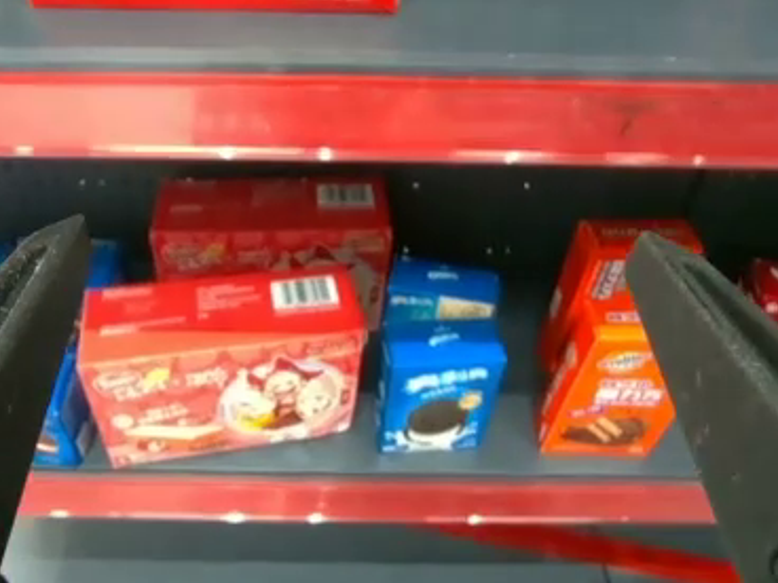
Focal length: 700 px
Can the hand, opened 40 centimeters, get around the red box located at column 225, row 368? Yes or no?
yes

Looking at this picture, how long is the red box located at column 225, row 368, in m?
roughly 0.228 meters

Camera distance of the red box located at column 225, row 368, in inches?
roughly 22.1 inches

